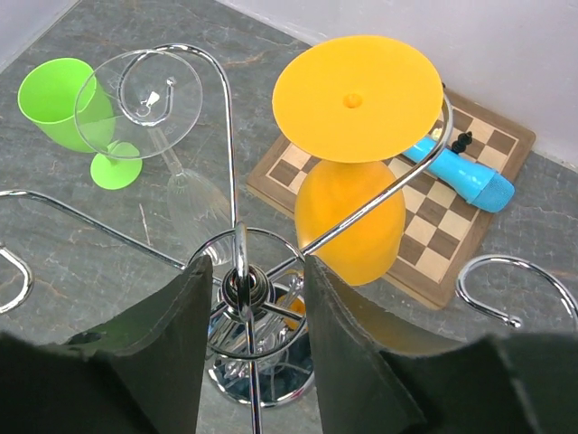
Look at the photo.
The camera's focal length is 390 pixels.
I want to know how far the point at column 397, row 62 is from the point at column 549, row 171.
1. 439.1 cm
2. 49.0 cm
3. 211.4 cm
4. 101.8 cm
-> 2.
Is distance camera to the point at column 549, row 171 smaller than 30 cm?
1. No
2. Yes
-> 1.
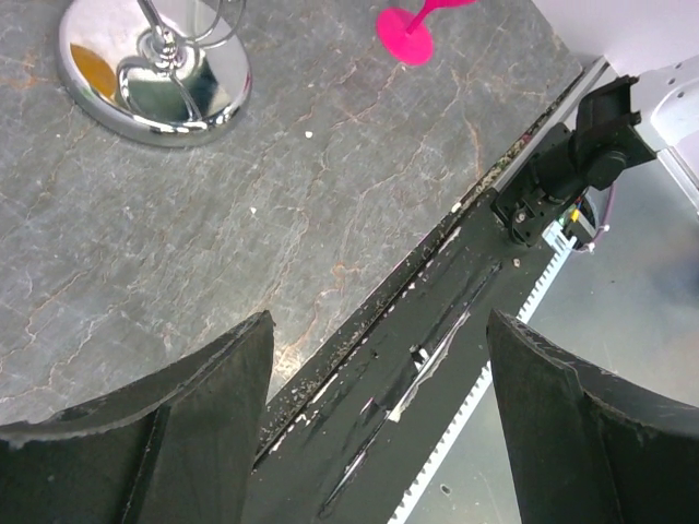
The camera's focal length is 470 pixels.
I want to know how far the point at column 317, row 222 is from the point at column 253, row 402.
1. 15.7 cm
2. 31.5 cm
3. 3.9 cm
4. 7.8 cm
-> 2.
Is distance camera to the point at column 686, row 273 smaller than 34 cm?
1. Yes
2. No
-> 2.
